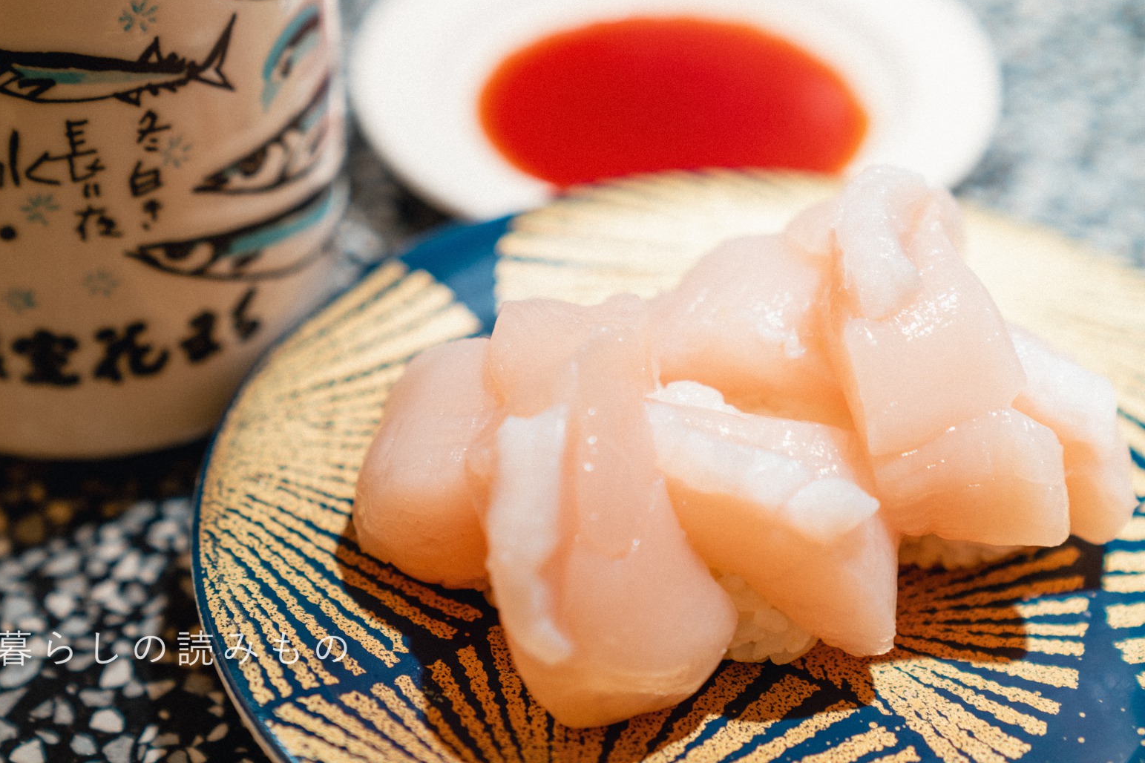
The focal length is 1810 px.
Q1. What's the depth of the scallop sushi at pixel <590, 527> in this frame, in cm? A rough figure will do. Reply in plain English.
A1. In this image, the depth of the scallop sushi at pixel <590, 527> is roughly 18 centimetres.

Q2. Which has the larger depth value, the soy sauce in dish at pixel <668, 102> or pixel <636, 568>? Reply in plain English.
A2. For the soy sauce in dish at pixel <668, 102> versus pixel <636, 568>, the deeper object is the soy sauce in dish at pixel <668, 102>.

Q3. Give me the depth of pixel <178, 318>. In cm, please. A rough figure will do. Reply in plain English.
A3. In this image, the depth of pixel <178, 318> is roughly 22 centimetres.

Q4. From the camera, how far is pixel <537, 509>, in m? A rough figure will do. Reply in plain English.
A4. From the lens, pixel <537, 509> is about 0.18 metres away.

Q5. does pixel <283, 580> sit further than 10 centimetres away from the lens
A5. Yes

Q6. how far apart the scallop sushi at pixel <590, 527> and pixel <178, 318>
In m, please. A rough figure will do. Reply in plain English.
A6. From the scallop sushi at pixel <590, 527> to pixel <178, 318> it is 0.06 metres.

